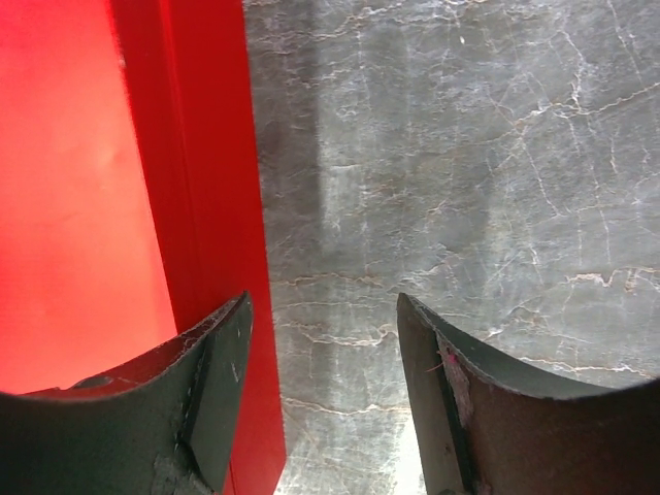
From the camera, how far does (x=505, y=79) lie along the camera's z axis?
5.73 inches

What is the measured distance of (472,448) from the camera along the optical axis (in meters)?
0.07

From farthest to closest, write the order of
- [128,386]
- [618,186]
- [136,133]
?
[618,186] → [136,133] → [128,386]

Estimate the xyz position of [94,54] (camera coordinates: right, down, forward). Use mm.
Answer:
(-56, -47, 96)

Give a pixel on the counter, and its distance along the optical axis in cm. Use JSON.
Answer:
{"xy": [464, 155], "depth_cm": 15.6}

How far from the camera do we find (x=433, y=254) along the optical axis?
0.556ft

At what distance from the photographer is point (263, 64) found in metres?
0.16

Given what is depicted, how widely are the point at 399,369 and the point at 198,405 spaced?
4.67 inches

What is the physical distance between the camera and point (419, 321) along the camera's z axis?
0.12m

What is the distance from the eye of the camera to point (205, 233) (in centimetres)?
12.9

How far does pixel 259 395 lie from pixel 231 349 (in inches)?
2.27

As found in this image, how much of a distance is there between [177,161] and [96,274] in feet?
0.14

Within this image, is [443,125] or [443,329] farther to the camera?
[443,125]

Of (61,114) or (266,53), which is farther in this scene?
(266,53)

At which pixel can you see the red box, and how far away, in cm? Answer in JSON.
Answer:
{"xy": [72, 206], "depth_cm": 11.3}

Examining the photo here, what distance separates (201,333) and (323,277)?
0.09 metres

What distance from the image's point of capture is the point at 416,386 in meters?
0.12

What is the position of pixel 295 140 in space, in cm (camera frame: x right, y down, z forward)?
(-1.4, -4.5, 16.8)

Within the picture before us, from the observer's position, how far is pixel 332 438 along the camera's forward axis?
20.8 centimetres
